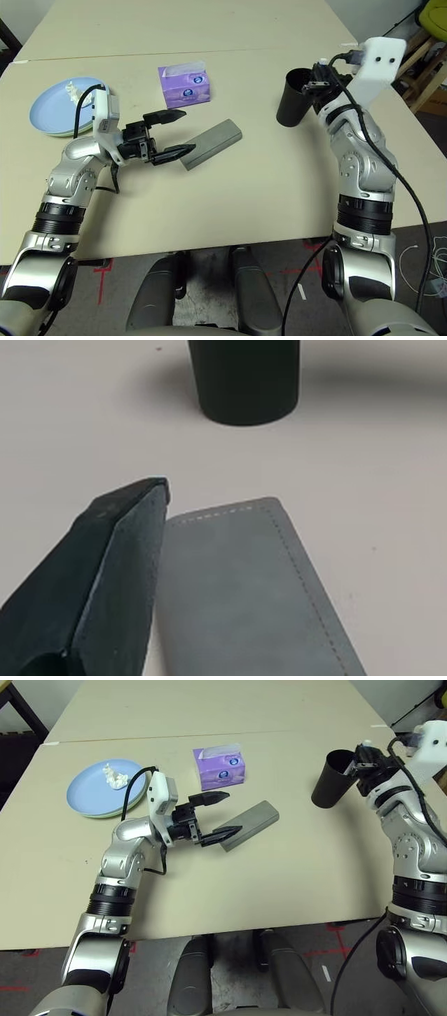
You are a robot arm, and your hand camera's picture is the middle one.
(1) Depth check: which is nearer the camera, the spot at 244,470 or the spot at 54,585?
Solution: That would be the spot at 54,585.
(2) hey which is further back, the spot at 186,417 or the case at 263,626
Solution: The spot at 186,417 is further away.
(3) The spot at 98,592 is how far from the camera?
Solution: It's 3.6 inches away.
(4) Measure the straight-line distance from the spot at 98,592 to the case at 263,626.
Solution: Best guess: 5.1 inches.
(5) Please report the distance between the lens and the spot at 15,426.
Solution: Roughly 15.8 inches from the viewpoint.
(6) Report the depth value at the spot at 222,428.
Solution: 14.8 inches, roughly.
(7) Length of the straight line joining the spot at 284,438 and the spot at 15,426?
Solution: It comes to 6.4 inches.
